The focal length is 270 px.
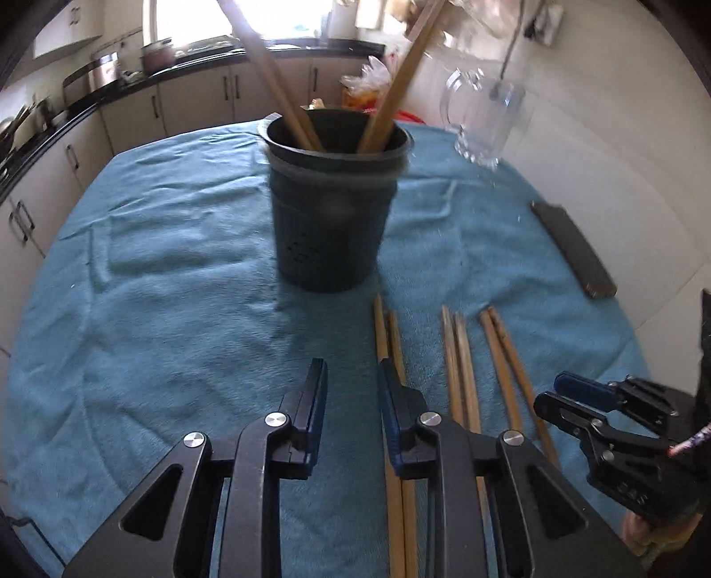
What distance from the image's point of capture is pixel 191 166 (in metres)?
0.271

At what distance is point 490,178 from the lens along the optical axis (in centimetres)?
34.1

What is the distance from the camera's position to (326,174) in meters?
0.112

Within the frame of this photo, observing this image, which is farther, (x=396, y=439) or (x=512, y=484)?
(x=396, y=439)

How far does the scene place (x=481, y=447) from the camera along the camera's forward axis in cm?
6.6

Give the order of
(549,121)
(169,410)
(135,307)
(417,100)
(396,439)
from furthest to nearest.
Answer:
(417,100)
(549,121)
(135,307)
(169,410)
(396,439)

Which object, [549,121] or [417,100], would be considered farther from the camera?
[417,100]

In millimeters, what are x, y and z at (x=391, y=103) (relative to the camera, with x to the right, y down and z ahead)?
(22, -113, 131)

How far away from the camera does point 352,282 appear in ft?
0.613

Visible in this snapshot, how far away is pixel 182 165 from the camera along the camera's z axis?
272 millimetres

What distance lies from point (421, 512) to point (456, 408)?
2.61 inches

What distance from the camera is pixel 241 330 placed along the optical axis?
0.162 m

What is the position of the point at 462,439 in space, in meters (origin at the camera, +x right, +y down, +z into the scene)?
(0.032, 0.042, 0.067)

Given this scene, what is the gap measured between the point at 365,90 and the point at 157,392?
3.937 feet

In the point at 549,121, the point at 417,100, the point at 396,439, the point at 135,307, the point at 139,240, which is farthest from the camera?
the point at 417,100

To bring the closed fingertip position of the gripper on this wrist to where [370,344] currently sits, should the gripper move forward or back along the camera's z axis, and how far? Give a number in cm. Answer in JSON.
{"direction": "forward", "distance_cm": 3.9}

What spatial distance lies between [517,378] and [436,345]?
0.223 feet

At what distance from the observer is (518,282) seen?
0.221 meters

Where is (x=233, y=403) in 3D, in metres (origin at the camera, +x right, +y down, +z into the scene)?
(-0.068, 0.061, 0.136)

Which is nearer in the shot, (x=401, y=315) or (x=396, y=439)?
(x=396, y=439)

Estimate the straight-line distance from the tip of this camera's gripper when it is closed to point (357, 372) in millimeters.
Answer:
29

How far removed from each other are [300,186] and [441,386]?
14.0 cm

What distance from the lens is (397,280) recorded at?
0.203 m

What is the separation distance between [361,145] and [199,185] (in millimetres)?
200

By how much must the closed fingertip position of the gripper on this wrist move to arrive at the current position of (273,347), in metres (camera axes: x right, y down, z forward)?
(-0.049, -0.004, 0.029)

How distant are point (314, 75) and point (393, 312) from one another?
131.1cm

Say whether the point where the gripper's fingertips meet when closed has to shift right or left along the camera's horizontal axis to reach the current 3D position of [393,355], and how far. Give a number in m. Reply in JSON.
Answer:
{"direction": "right", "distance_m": 0.025}
